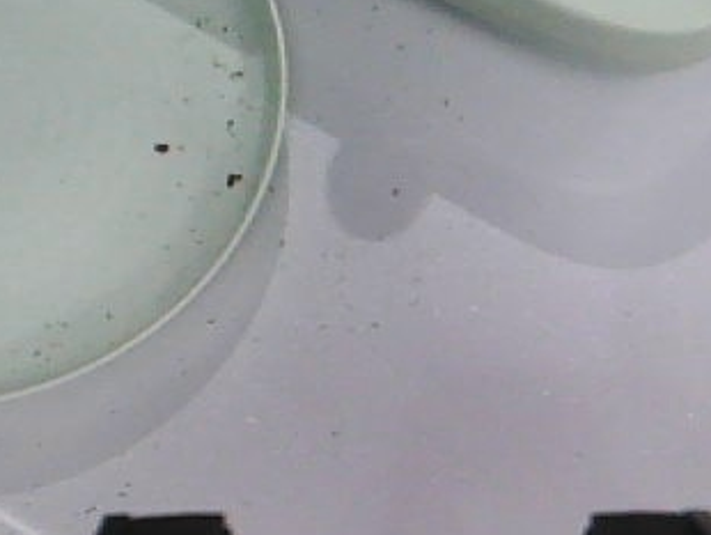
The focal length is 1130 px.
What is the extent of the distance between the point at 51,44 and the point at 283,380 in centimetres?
12.7

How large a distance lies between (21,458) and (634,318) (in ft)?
0.58

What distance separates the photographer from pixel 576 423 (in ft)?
1.03

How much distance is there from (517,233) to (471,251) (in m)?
0.01

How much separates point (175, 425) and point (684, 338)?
146 mm

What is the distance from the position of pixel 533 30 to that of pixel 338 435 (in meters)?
0.12

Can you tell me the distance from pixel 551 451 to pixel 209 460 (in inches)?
3.76

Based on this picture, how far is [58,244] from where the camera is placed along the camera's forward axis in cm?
33.3

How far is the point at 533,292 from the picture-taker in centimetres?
32.5

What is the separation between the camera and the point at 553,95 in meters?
0.34

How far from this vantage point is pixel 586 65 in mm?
343

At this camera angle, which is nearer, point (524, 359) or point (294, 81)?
point (524, 359)

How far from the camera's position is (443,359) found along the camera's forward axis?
32.0cm

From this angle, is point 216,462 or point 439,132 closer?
point 216,462

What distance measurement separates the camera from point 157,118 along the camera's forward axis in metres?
0.34

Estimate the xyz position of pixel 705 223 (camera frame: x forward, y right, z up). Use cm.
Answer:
(32.8, 10.2, 1.3)

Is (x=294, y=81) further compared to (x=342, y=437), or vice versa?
(x=294, y=81)

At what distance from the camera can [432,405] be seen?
0.32 metres

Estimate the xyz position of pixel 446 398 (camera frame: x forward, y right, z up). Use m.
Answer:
(0.317, 0.026, -0.037)

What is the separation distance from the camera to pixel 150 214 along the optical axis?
13.12 inches

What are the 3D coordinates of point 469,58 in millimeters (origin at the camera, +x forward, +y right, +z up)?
(346, 35, 64)
